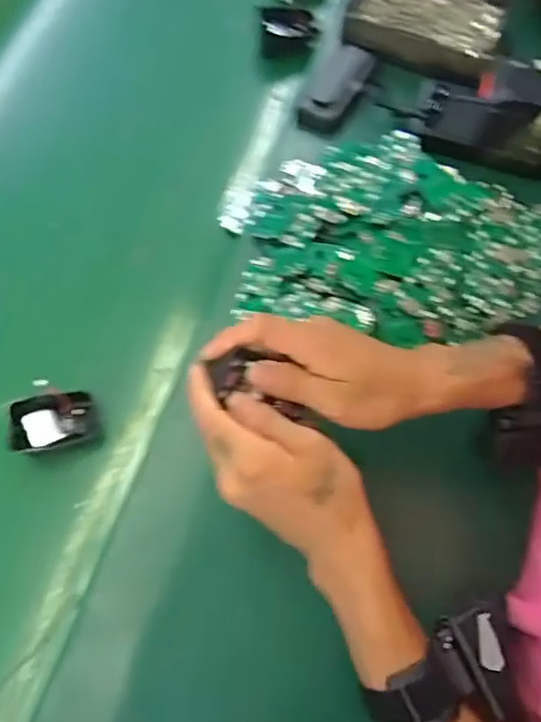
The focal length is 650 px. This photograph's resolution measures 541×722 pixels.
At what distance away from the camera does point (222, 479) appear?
40.3cm

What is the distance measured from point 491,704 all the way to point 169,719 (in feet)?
0.73

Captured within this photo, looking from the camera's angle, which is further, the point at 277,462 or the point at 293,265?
the point at 293,265

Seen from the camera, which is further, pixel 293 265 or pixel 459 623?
pixel 293 265

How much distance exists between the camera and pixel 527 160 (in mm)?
606

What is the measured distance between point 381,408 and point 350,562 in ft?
0.32

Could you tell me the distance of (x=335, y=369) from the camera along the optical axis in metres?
0.42

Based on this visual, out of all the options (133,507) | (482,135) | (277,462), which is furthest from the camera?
(482,135)

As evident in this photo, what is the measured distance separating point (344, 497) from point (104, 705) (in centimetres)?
23.4

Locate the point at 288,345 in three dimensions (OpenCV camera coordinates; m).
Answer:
(0.011, -0.011, 0.417)

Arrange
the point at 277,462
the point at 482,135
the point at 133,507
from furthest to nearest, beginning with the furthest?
the point at 482,135
the point at 133,507
the point at 277,462

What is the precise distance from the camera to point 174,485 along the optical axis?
53.3 centimetres

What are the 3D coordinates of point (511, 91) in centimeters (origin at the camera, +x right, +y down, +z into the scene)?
(21.5, -24.1, 56.8)

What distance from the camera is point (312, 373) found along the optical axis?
1.380 feet

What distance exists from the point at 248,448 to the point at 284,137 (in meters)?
0.38

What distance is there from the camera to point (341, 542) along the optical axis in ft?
1.36

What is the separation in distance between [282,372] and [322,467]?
0.214 ft

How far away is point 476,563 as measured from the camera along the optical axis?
0.53m

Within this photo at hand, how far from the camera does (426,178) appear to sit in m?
0.59

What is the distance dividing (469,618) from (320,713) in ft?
0.54

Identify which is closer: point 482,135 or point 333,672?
point 333,672

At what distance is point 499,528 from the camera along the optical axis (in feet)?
1.77

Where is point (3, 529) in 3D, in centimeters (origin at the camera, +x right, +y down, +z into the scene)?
(-39.7, 24.8, 97.9)
